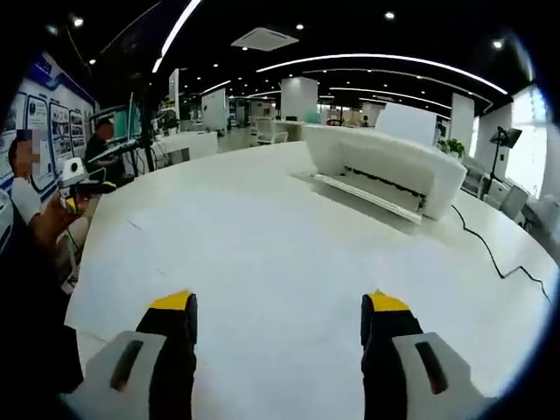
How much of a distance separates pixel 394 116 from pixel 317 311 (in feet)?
2.219

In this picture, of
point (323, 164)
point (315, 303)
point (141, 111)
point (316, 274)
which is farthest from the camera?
point (141, 111)

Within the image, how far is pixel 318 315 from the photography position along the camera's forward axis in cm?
16.4

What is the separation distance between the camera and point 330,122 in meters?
3.698

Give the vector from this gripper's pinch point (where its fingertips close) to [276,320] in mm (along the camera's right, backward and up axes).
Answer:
(-13, -32, -51)

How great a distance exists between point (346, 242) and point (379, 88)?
254.48 inches

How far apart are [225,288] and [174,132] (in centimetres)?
345.1

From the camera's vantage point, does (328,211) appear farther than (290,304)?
Yes

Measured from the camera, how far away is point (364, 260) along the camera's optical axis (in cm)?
23.2

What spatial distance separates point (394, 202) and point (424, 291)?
0.794ft

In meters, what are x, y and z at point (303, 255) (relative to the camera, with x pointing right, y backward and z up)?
(0.033, -0.244, -0.058)

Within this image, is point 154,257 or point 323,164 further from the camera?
point 323,164

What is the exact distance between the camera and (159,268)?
0.207 meters

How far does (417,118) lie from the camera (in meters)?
0.446

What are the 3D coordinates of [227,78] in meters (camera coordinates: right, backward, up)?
(-1.509, -4.225, 3.978)

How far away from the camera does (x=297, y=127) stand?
3645 millimetres

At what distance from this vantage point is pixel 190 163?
69.1 centimetres

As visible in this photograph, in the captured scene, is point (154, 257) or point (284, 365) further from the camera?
point (154, 257)

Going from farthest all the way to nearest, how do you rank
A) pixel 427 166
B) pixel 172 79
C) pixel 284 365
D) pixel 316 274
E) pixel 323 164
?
1. pixel 172 79
2. pixel 323 164
3. pixel 427 166
4. pixel 316 274
5. pixel 284 365

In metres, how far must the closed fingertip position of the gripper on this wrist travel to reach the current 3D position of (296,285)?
0.078

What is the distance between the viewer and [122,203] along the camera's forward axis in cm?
37.7

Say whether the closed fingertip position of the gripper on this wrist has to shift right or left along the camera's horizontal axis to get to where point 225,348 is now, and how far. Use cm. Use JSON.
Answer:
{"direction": "left", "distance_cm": 6.0}

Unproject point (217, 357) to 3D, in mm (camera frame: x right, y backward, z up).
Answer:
(-55, -120, -128)

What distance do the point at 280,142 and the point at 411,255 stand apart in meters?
3.354

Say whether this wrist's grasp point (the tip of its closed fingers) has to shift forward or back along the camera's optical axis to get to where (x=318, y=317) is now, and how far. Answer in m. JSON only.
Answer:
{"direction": "forward", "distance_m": 0.035}

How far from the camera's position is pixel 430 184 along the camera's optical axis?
28.0cm

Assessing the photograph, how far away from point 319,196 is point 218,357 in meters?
0.363
